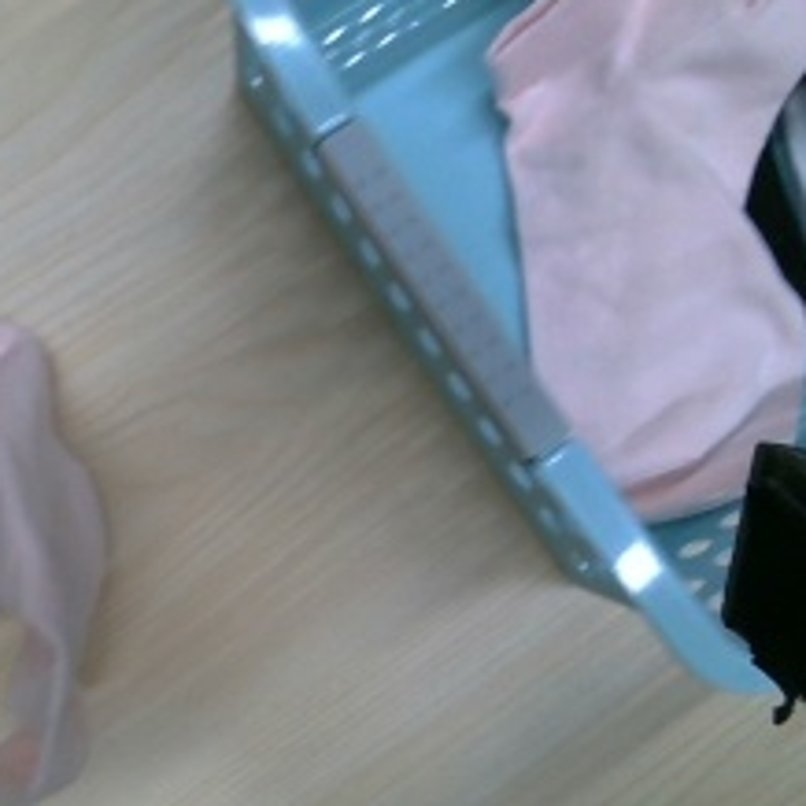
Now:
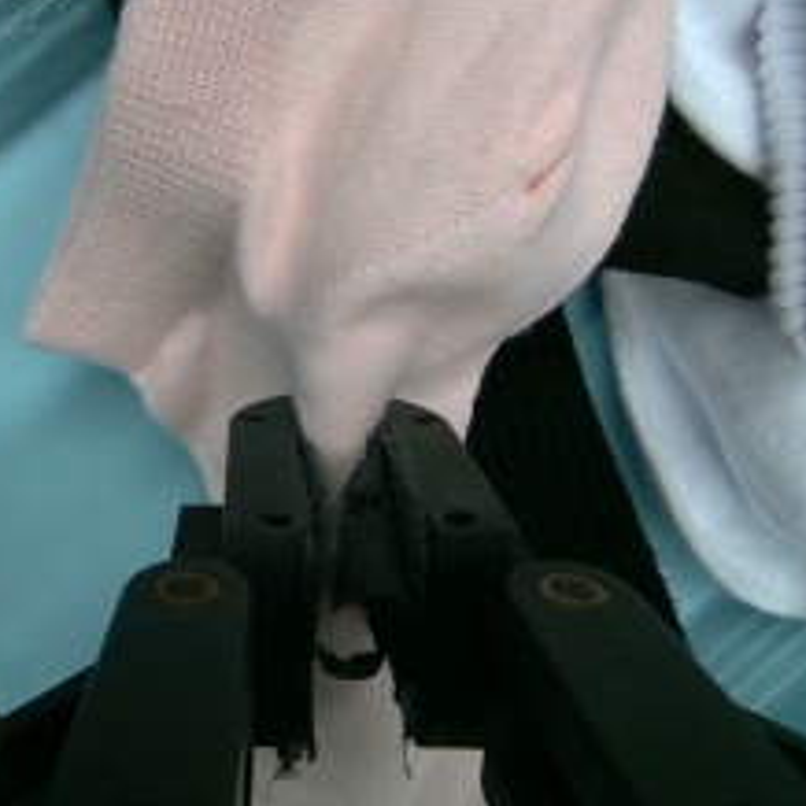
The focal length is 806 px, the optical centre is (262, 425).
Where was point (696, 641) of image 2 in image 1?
out of view
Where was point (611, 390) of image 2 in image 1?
[782, 174]
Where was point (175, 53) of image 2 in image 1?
out of view
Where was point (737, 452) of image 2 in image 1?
out of view
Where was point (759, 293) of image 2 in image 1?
out of view
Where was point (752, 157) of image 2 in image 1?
out of view
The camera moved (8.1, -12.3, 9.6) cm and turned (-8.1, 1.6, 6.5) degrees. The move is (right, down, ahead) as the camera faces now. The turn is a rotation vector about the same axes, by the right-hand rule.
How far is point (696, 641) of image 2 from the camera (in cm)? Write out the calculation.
Same point in image 1: out of view, so can't triangulate
Depth ≈ 15.0 cm
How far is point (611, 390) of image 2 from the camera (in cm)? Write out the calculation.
Same point in image 1: (782, 174)
Lens distortion: small
Without the rotation = (782, 174) rotated by (8.1, -1.6, -6.5) degrees = (742, -12)
Parallax in y = -12 - 390 = -402 px
Pixels from centre = -12 - 425 = -437 px
Depth = (focal length · move down - pixels from centre · move ahead) / parallax = (806 · (-12.3) - (-437) · 9.6) / (-402) = (-9913.8 - (-4195.2)) / (-402) = -5718.6 / (-402) = 14.2 cm
